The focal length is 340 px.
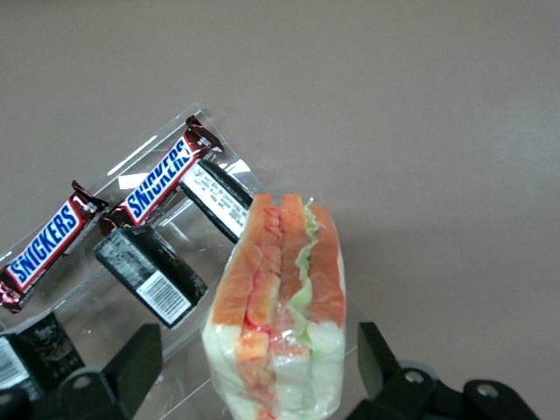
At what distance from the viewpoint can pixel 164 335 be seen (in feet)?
1.187

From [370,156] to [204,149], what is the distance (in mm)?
178

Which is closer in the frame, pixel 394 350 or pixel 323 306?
pixel 323 306

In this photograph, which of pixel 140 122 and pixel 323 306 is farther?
pixel 140 122

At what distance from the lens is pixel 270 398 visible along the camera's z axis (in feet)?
0.474

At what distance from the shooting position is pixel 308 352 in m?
0.116

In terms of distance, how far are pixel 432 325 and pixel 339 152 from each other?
0.713ft

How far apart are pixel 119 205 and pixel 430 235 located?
325 mm

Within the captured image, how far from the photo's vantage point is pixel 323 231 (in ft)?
0.567

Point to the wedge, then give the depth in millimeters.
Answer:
(255, 344), 116 millimeters

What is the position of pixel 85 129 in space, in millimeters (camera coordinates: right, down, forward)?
(-216, -89, 364)

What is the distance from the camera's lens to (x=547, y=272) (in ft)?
1.228

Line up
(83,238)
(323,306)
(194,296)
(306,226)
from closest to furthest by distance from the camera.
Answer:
(323,306) < (306,226) < (194,296) < (83,238)

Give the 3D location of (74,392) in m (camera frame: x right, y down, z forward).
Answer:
(-0.057, 0.050, 0.091)

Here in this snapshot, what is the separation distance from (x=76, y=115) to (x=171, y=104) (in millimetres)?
104

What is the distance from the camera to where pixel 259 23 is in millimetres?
370

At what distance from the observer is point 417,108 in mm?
373

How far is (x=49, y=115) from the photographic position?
0.363 meters
